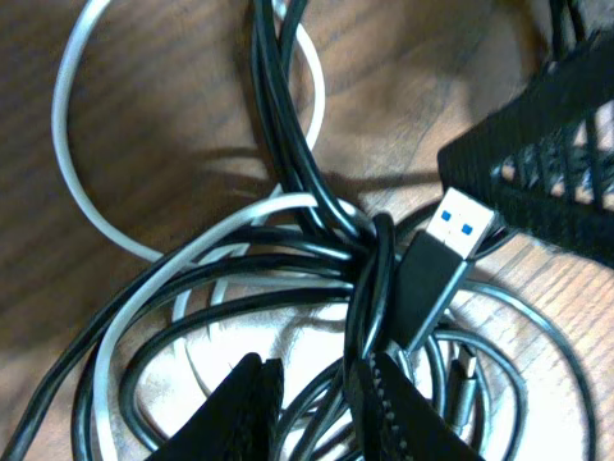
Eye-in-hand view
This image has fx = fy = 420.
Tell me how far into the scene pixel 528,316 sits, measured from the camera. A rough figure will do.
16 cm.
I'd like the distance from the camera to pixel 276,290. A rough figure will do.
13 cm.
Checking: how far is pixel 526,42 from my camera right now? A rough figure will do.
14 cm.
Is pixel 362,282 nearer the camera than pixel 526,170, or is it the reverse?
Pixel 526,170.
